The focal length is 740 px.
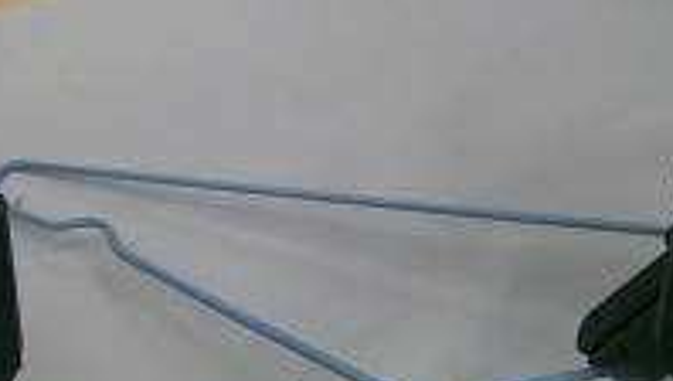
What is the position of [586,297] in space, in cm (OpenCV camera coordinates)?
(10.4, 4.5, 32.1)

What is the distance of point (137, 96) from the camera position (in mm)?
383

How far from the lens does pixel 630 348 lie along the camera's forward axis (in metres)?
0.234

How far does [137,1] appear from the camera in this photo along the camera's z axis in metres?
0.453

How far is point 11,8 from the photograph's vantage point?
0.432 m

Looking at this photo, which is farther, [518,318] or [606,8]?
[606,8]

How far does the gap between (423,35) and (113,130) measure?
202mm

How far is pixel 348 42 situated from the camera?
0.444m

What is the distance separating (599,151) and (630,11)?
16.1cm

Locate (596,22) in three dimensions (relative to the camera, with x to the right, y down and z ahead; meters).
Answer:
(0.166, -0.109, 0.493)

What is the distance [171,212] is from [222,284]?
0.154 feet

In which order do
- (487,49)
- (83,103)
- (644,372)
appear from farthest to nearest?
(487,49) > (83,103) > (644,372)

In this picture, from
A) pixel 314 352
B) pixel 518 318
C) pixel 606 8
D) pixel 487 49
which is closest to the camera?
pixel 314 352

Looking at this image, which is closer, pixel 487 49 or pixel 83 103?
pixel 83 103

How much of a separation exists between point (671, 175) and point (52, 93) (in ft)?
1.050

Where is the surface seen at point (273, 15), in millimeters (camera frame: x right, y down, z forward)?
(-40, -109, 459)

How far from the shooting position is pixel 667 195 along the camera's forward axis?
14.78 inches

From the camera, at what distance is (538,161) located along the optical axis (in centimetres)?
38.3

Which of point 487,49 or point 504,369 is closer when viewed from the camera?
point 504,369

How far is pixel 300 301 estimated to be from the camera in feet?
0.982

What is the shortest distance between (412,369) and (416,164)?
0.388ft

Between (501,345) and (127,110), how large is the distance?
21.4 centimetres

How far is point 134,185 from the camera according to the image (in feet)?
1.099
